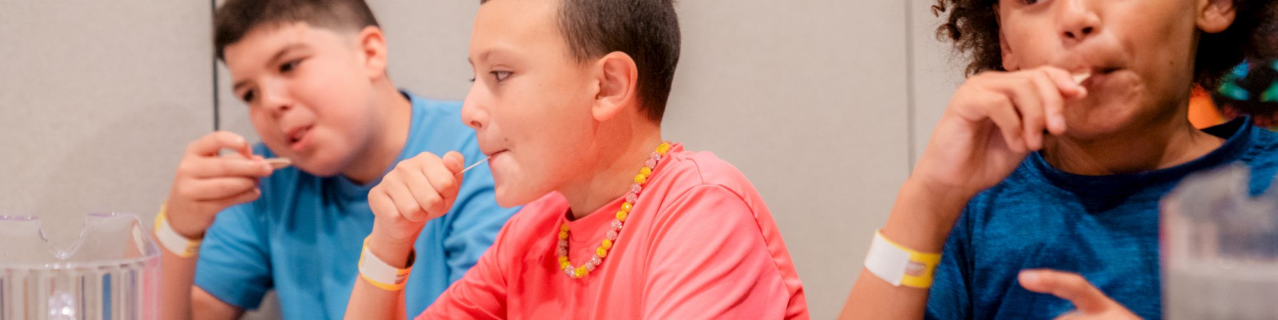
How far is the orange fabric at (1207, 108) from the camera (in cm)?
141.0
